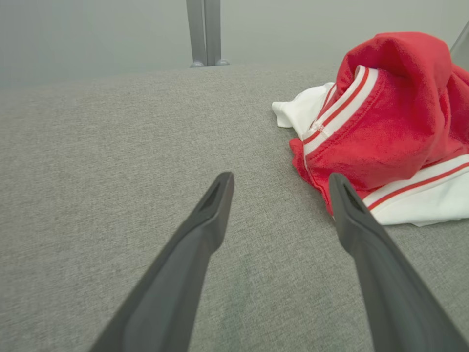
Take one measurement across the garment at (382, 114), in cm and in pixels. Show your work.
Physical size ≈ 16.1 cm
Opposite edges: (344, 58), (453, 219)
Apparent size = √((453 − 344)² + (219 − 58)²) = 194 px
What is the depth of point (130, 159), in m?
0.203
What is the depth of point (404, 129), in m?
0.162
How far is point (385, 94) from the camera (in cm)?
16.5
